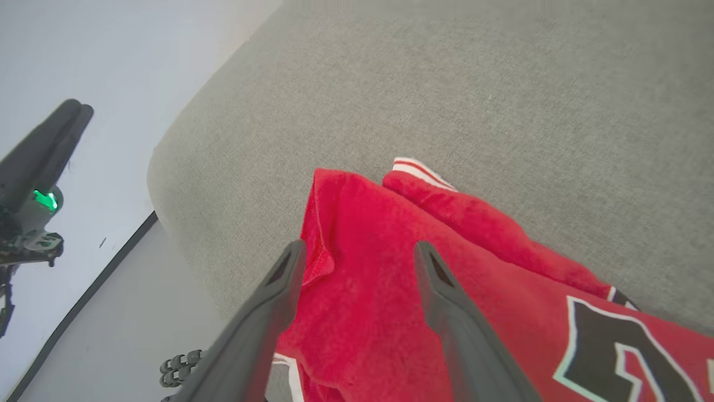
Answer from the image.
Looking through the camera, the point at column 349, row 342 is about 143 mm away.
The distance between the lens and the point at column 637, row 75 is 185 mm.
Out of the point at column 183, row 178 and the point at column 544, row 91, closest to the camera is the point at column 544, row 91.
The distance from the camera to the point at column 326, row 95 is 288 mm.
The range from the camera to the point at column 541, row 172 is 179 mm.
